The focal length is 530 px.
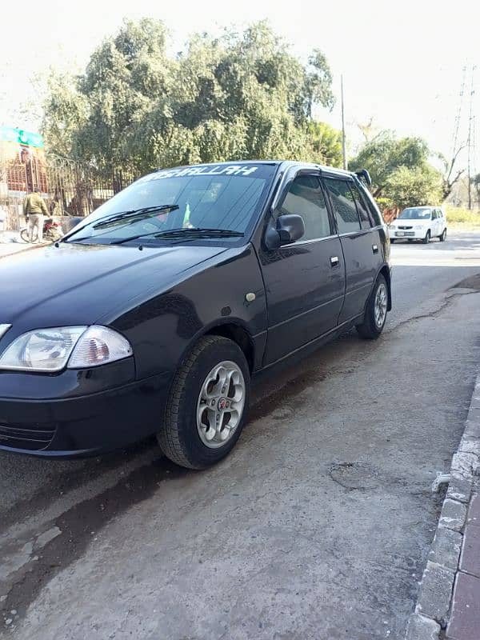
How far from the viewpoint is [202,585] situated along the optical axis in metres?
2.13

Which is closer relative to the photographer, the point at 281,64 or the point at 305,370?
the point at 305,370

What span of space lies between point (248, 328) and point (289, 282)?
606mm

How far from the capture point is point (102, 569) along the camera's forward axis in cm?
225

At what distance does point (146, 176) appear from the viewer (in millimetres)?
4520

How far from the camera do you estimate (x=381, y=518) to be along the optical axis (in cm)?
253

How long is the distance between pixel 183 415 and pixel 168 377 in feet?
0.83

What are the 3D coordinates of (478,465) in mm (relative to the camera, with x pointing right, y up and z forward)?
(1258, -765, 2783)

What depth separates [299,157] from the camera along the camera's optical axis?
74.1 ft

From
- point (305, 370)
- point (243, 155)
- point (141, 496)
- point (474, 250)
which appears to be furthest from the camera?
point (243, 155)

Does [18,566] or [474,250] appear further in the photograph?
[474,250]

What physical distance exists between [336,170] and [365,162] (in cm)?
3642

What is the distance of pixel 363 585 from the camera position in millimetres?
2096

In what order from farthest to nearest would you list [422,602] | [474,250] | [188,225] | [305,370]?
[474,250] > [305,370] > [188,225] > [422,602]

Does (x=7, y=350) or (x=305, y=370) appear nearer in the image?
(x=7, y=350)

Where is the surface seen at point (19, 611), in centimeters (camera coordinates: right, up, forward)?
(-85, -112, 204)

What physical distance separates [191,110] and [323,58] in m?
7.06

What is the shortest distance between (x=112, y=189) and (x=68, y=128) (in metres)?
3.33

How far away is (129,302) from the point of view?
8.30ft

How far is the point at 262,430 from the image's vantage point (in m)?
3.57

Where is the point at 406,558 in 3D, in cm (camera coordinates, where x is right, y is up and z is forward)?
(71, -101, 225)

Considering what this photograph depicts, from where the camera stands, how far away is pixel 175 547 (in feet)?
7.81

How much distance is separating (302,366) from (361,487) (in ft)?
6.99
